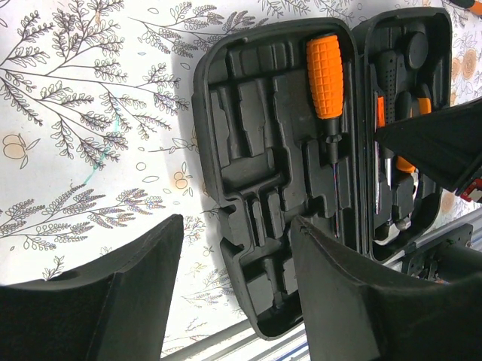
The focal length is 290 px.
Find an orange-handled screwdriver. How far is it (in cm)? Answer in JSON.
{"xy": [324, 54], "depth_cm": 22.0}
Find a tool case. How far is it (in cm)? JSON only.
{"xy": [268, 172], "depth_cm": 24.2}
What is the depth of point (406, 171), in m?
0.33
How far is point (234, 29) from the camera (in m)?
0.21
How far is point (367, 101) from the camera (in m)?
0.26
